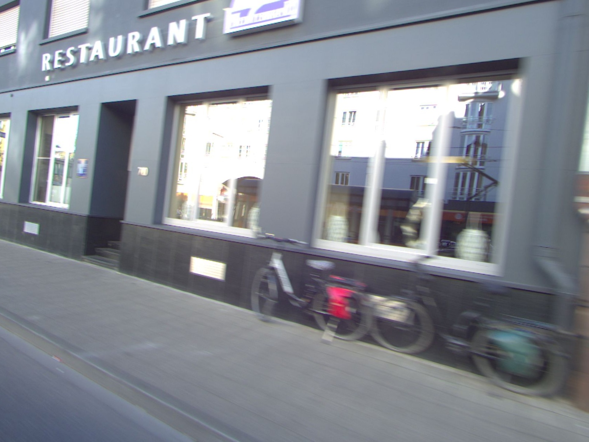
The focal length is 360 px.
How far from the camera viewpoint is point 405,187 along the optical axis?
1352cm

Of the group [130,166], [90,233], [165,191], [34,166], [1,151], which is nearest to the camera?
[165,191]

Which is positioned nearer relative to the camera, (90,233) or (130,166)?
(90,233)

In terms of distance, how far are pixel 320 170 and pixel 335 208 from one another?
431 centimetres

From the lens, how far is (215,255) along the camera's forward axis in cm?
589

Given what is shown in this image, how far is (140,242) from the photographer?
683 centimetres

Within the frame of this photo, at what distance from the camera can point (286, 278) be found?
5.00 m

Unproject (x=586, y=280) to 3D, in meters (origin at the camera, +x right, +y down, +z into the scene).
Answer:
(2.85, 0.56, 3.59)

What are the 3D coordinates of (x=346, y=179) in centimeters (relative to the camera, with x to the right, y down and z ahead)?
(135, -104, 946)

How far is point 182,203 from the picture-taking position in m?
8.12

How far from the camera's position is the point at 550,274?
3610 mm

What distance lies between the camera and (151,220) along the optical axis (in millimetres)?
6816

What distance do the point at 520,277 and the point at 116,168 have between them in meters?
8.04

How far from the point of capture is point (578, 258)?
3.65 metres

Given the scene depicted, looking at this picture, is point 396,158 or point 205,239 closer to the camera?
point 205,239

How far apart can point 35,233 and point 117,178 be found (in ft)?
8.68

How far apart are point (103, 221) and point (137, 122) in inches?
97.2

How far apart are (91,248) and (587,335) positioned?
28.0ft

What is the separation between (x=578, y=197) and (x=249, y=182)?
302 inches

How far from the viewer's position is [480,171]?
10.7 metres

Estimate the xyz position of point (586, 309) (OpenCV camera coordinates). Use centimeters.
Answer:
(280, 82, 352)

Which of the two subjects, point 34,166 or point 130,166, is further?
point 34,166

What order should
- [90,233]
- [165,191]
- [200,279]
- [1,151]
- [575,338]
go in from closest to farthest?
[575,338] < [200,279] < [165,191] < [90,233] < [1,151]
